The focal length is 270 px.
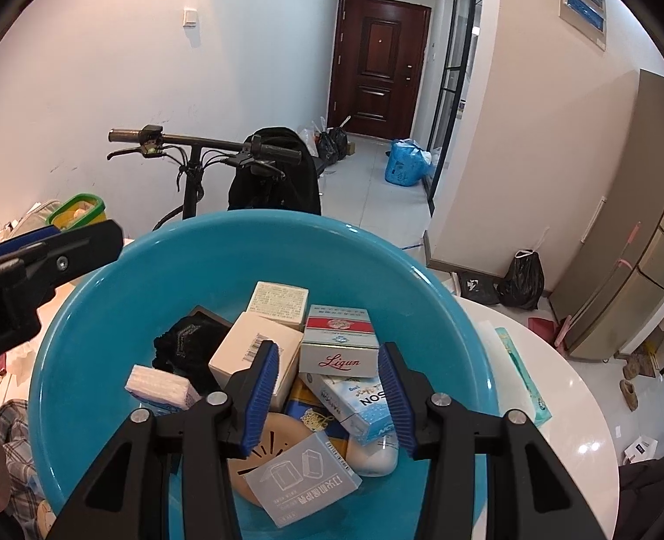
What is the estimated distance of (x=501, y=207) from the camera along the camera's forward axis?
3.850 ft

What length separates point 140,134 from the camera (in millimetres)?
440

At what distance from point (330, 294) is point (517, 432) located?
224 millimetres

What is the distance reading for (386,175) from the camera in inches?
94.85

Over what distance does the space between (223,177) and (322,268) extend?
1373mm

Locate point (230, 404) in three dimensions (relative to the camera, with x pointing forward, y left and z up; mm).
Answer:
(71, 31, -41)

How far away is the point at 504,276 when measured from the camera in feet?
4.690

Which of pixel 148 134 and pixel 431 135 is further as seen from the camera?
pixel 431 135

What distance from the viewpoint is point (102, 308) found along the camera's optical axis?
0.574ft

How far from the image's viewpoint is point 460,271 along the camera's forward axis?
1.475 meters

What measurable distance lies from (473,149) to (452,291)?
0.764m

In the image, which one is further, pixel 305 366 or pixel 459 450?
pixel 305 366

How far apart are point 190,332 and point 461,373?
8.37 inches

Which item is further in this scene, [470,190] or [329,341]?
[470,190]

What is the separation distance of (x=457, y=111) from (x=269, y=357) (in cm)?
219.1

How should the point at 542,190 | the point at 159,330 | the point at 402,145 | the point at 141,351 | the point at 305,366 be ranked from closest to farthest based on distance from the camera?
the point at 305,366
the point at 141,351
the point at 159,330
the point at 542,190
the point at 402,145

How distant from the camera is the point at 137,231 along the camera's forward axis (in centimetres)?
83.7

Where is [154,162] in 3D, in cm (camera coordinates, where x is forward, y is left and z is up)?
(83.2, 69.5, 43.3)

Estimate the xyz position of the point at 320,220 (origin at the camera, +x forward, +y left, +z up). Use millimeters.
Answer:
(268, 11, 50)

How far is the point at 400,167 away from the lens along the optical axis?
7.465 feet

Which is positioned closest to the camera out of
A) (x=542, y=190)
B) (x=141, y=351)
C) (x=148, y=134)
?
(x=141, y=351)

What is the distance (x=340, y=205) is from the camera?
6.493 feet

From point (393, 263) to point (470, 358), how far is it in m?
0.106
